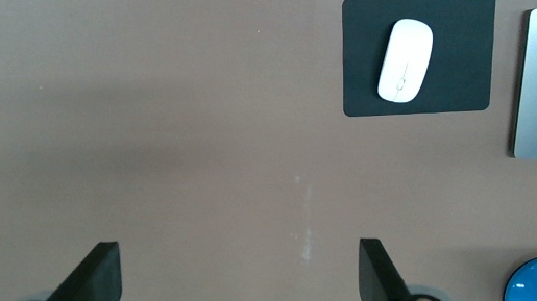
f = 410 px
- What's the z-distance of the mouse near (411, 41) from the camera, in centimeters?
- 52.5 cm
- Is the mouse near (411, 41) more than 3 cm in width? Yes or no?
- yes
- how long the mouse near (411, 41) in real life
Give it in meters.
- 0.112 m
